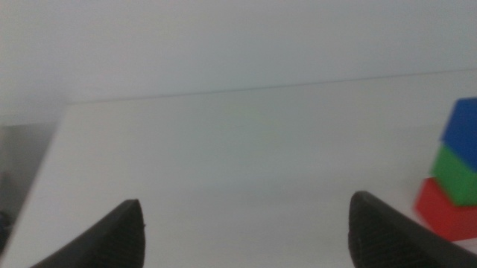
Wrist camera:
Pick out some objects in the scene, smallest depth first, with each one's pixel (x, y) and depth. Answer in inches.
blue block: [460, 135]; 12.5 in
green block: [459, 181]; 12.7 in
red block: [452, 222]; 13.1 in

